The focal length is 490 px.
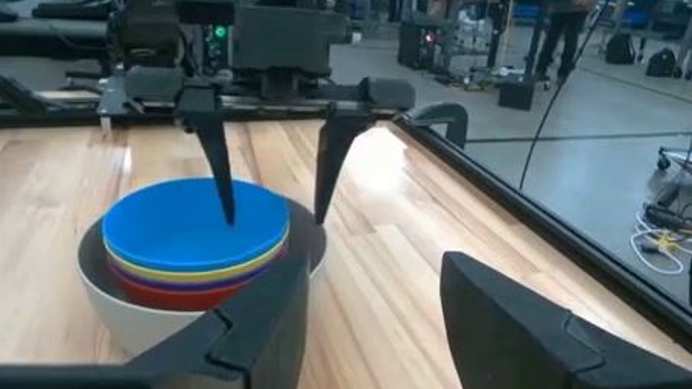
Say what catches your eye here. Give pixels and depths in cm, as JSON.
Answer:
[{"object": "grey bowl", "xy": [123, 306], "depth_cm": 26.0}]

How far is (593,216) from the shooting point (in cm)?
262.0

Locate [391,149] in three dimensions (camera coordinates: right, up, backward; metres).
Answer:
(0.062, 0.062, -0.677)

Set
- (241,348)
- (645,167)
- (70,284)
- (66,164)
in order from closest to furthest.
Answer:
1. (241,348)
2. (70,284)
3. (66,164)
4. (645,167)

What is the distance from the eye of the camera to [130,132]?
0.646 m

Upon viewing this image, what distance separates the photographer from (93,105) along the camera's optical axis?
2.208 ft

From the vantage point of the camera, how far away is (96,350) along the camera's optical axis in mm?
308

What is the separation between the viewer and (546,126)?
391.9cm

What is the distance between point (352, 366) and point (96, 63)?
35.75 inches

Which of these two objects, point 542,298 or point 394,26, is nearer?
point 542,298

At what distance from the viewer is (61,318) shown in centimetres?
33.1

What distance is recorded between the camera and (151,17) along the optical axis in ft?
1.967

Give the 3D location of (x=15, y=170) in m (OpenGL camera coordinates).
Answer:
(-0.358, 0.026, -0.522)

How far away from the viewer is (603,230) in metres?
2.489

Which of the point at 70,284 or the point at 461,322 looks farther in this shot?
the point at 70,284

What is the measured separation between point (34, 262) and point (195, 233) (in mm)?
138

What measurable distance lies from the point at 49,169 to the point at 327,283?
0.357 meters

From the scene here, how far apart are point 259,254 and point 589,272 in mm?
299
